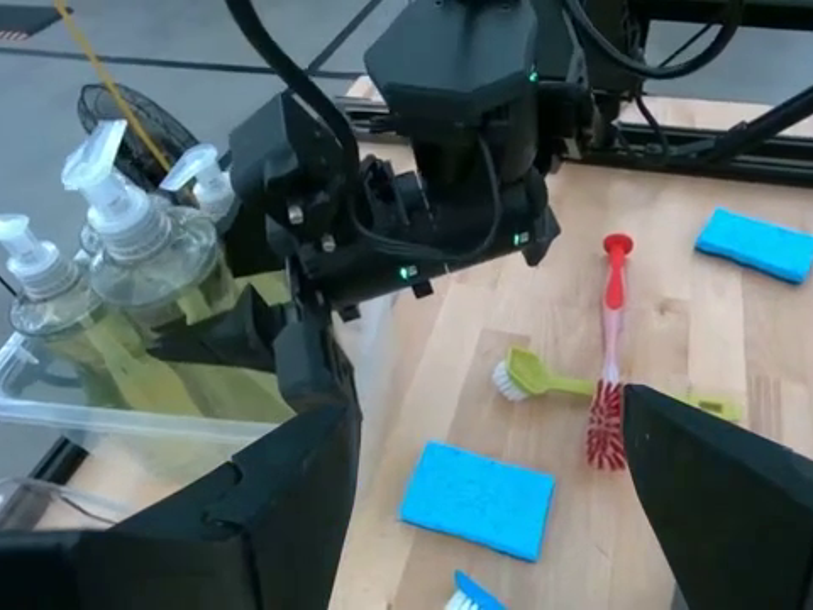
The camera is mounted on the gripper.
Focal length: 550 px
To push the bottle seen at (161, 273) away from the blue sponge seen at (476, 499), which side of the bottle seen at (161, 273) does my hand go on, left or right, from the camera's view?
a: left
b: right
b
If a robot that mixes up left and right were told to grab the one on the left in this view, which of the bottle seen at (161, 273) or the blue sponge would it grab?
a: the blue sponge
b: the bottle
a
